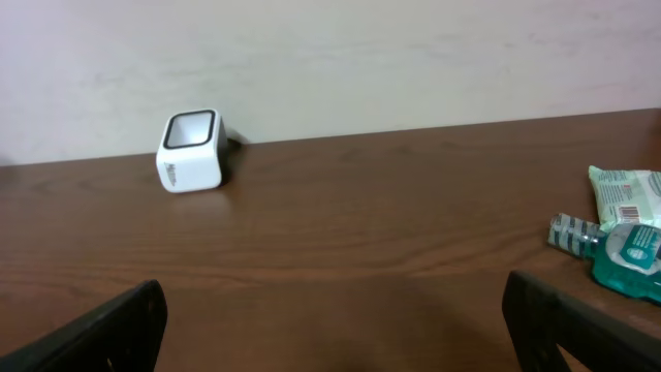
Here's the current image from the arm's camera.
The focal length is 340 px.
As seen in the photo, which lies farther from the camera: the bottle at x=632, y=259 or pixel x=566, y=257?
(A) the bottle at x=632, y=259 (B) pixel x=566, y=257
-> (B)
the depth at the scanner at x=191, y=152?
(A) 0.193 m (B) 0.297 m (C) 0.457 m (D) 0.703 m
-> (C)
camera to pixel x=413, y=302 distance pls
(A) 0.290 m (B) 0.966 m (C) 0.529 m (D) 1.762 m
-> (A)
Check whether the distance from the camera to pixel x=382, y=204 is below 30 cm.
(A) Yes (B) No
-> (B)
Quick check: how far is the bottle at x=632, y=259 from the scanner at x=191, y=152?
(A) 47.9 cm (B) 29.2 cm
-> (A)
